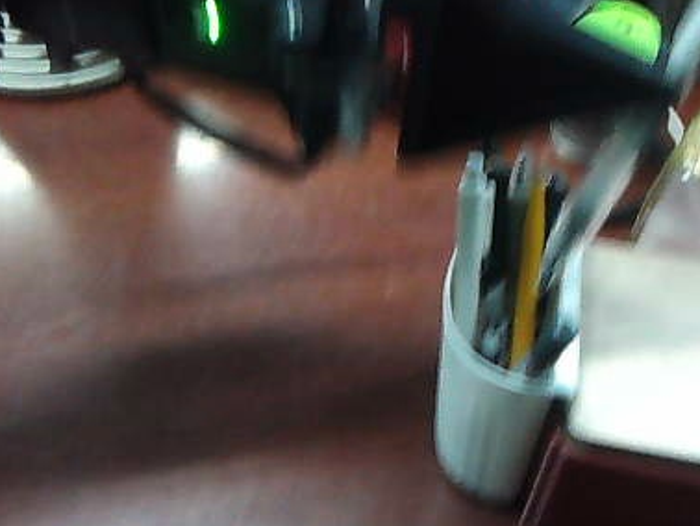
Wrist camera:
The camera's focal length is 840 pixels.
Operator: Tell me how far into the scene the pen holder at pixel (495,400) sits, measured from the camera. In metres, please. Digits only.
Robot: 0.313
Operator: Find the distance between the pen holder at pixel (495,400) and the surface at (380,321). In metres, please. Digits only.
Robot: 0.133
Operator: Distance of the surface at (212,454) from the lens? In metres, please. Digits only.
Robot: 0.392
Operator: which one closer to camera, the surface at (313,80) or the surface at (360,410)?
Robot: surface at (313,80)
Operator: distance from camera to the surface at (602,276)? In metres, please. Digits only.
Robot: 0.340
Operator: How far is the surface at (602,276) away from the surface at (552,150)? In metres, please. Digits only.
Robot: 0.194
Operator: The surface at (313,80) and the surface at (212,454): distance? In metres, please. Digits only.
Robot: 0.216
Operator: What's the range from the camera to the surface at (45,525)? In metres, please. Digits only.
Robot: 0.373
